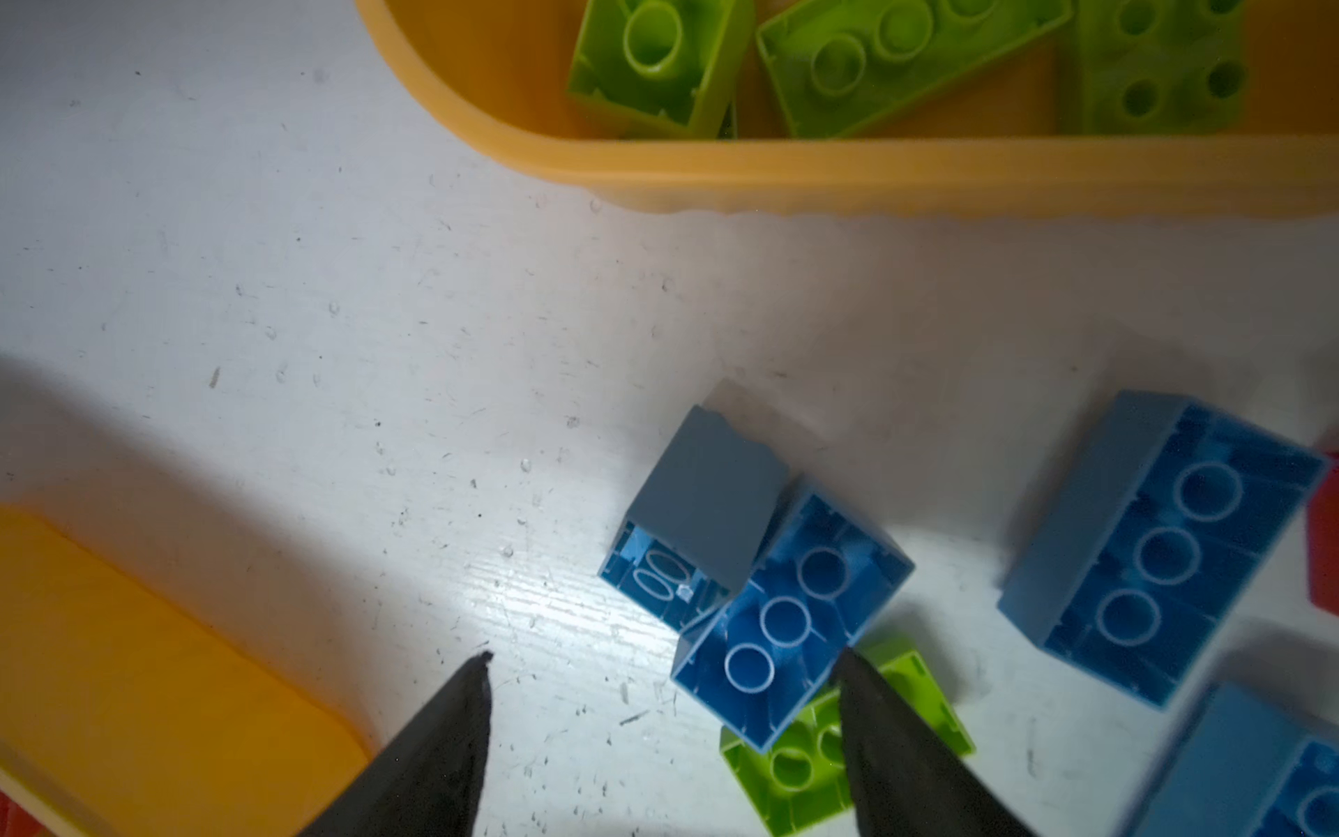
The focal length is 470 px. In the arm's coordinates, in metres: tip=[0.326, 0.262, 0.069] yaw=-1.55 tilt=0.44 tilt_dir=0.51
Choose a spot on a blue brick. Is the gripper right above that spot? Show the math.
Blue brick: pixel (699, 513)
Spot straight below the gripper: (692, 590)
Error right in the image: about 0.004 m
Error up in the image: about 0.025 m
Image right, in the arm's axes = (cos(yaw), sin(yaw)) = (cos(-1.55), sin(-1.55)) = (0.021, -1.000)
Image up, in the arm's axes = (-sin(yaw), cos(yaw)) = (1.000, 0.021)
Move = error right * image right + error up * image up = 0.004 * (0.021, -1.000) + 0.025 * (1.000, 0.021) = (0.025, -0.003) m
Goal = tip + move = (0.326, 0.262) + (0.025, -0.003) = (0.351, 0.259) m
Distance to move = sqrt(0.025^2 + (-0.003)^2) = 0.025 m
Lined up (within 0.02 m)? 0.025 >= 0.02, so no
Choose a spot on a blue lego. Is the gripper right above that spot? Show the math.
Blue lego: pixel (755, 658)
Spot straight below the gripper: (692, 590)
Error right in the image: about 0.018 m
Error up in the image: about -0.017 m
Image right, in the arm's axes = (cos(yaw), sin(yaw)) = (cos(-1.55), sin(-1.55)) = (0.021, -1.000)
Image up, in the arm's axes = (-sin(yaw), cos(yaw)) = (1.000, 0.021)
Move = error right * image right + error up * image up = 0.018 * (0.021, -1.000) + (-0.017) * (1.000, 0.021) = (-0.017, -0.018) m
Goal = tip + move = (0.326, 0.262) + (-0.017, -0.018) = (0.309, 0.244) m
Distance to move = sqrt((-0.017)^2 + (-0.018)^2) = 0.025 m
Lined up (within 0.02 m)? 0.025 >= 0.02, so no
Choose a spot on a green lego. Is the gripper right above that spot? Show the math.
Green lego: pixel (797, 789)
Spot straight below the gripper: (692, 590)
Error right in the image: about 0.031 m
Error up in the image: about -0.058 m
Image right, in the arm's axes = (cos(yaw), sin(yaw)) = (cos(-1.55), sin(-1.55)) = (0.021, -1.000)
Image up, in the arm's axes = (-sin(yaw), cos(yaw)) = (1.000, 0.021)
Move = error right * image right + error up * image up = 0.031 * (0.021, -1.000) + (-0.058) * (1.000, 0.021) = (-0.057, -0.032) m
Goal = tip + move = (0.326, 0.262) + (-0.057, -0.032) = (0.269, 0.230) m
Distance to move = sqrt((-0.057)^2 + (-0.032)^2) = 0.065 m
Lined up (within 0.02 m)? 0.065 >= 0.02, so no
